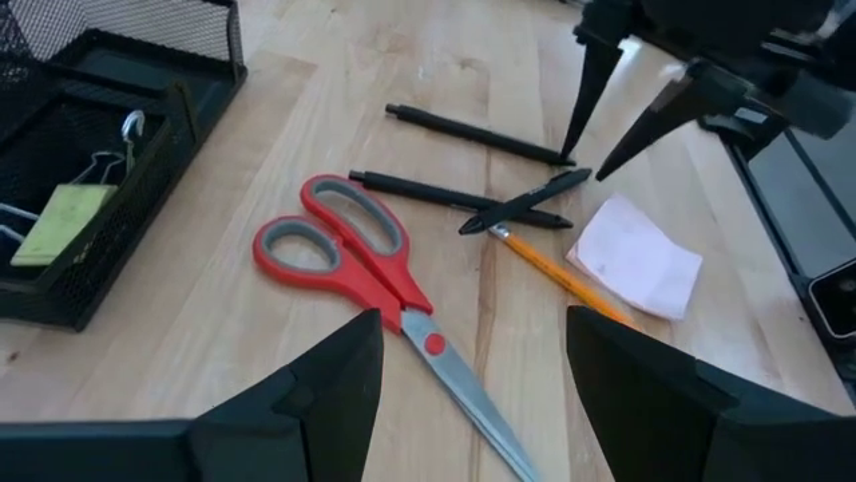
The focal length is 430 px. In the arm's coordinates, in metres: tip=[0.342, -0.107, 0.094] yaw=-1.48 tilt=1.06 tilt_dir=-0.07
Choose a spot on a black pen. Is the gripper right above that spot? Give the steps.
Black pen: pixel (503, 212)
Spot straight below the gripper: (393, 432)
Gap right in the image ≈ 0.055 m
Gap up in the image ≈ 0.122 m
Image right, in the arm's axes = (cos(yaw), sin(yaw)) = (cos(-1.48), sin(-1.48)) = (0.091, -0.996)
Image up, in the arm's axes = (-sin(yaw), cos(yaw)) = (0.996, 0.091)
Move = gap right × image right + gap up × image up = 0.055 × (0.091, -0.996) + 0.122 × (0.996, 0.091) = (0.127, -0.044) m
Goal = tip + move = (0.342, -0.107) + (0.127, -0.044) = (0.469, -0.151) m
Distance to move = √(0.127² + (-0.044)²) = 0.134 m
Lined up (within 0.02 m)? 0.134 ≥ 0.02, so no
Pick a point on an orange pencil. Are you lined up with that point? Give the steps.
Orange pencil: pixel (571, 283)
Spot straight below the gripper: (393, 432)
Gap right in the image ≈ 0.096 m
Gap up in the image ≈ 0.085 m
Image right, in the arm's axes = (cos(yaw), sin(yaw)) = (cos(-1.48), sin(-1.48)) = (0.091, -0.996)
Image up, in the arm's axes = (-sin(yaw), cos(yaw)) = (0.996, 0.091)
Move = gap right × image right + gap up × image up = 0.096 × (0.091, -0.996) + 0.085 × (0.996, 0.091) = (0.093, -0.088) m
Goal = tip + move = (0.342, -0.107) + (0.093, -0.088) = (0.435, -0.195) m
Distance to move = √(0.093² + (-0.088)²) = 0.128 m
Lined up (within 0.02 m)? 0.128 ≥ 0.02, so no
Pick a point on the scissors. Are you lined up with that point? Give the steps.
Scissors: pixel (367, 275)
Spot straight below the gripper: (393, 432)
Gap right in the image ≈ -0.020 m
Gap up in the image ≈ 0.071 m
Image right, in the arm's axes = (cos(yaw), sin(yaw)) = (cos(-1.48), sin(-1.48)) = (0.091, -0.996)
Image up, in the arm's axes = (-sin(yaw), cos(yaw)) = (0.996, 0.091)
Move = gap right × image right + gap up × image up = -0.020 × (0.091, -0.996) + 0.071 × (0.996, 0.091) = (0.069, 0.026) m
Goal = tip + move = (0.342, -0.107) + (0.069, 0.026) = (0.411, -0.081) m
Distance to move = √(0.069² + 0.026²) = 0.074 m
Lined up (within 0.02 m)? 0.074 ≥ 0.02, so no
